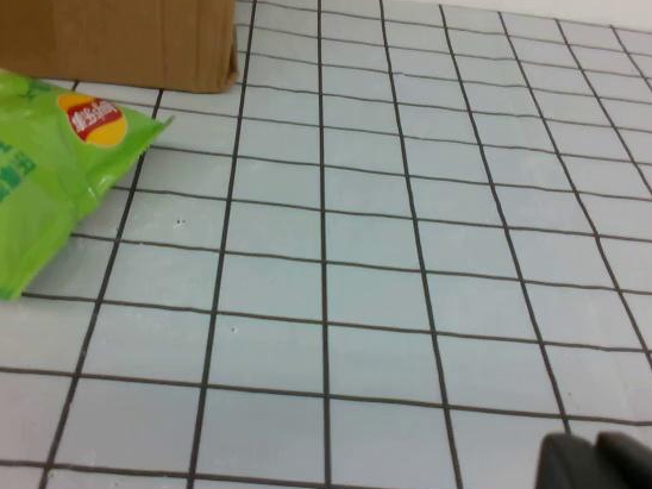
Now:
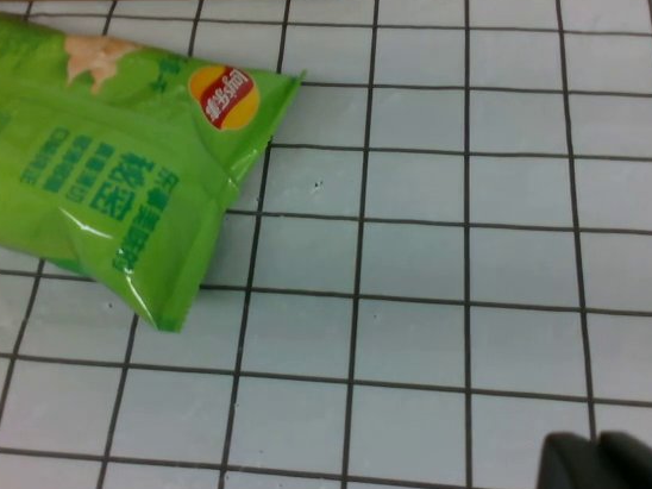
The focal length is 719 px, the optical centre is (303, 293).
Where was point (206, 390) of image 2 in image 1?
[38, 390]
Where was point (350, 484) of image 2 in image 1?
[197, 482]
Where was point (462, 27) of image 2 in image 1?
[317, 125]
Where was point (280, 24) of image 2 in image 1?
[151, 107]
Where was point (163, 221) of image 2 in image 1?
[13, 198]
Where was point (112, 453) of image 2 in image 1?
out of view
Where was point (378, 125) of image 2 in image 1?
[241, 184]
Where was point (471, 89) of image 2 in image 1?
[326, 167]
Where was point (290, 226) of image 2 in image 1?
[149, 252]
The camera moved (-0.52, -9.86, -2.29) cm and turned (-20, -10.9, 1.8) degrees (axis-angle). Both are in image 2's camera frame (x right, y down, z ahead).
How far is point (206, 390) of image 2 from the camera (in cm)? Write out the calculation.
Match in image 1: (38, 390)
Lens distortion: small
With the camera's turn undone = (38, 390) rotated by (20, 10.9, -1.8) degrees = (183, 143)
Shift in y = 143 − 390 = -247 px
Pixels from centre = 143 − 293 = -150 px
Depth = (focal length × move down − pixels from centre × move ahead) ÷ shift = (719 × (-9.86) − (-150) × (-2.29)) ÷ (-247) = (-7089.34 − 343.5) ÷ (-247) = -7432.84 ÷ (-247) = 30.1 cm
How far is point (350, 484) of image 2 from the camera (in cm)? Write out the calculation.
Match in image 1: (197, 482)
Lens distortion: small
With the camera's turn undone = (197, 482) rotated by (20, 10.9, -1.8) degrees = (339, 226)
Shift in y = 226 − 484 = -258 px
Pixels from centre = 226 − 293 = -67 px
Depth = (focal length × move down − pixels from centre × move ahead) ÷ shift = (719 × (-9.86) − (-67) × (-2.29)) ÷ (-258) = (-7089.34 − 153.43) ÷ (-258) = -7242.77 ÷ (-258) = 28.1 cm
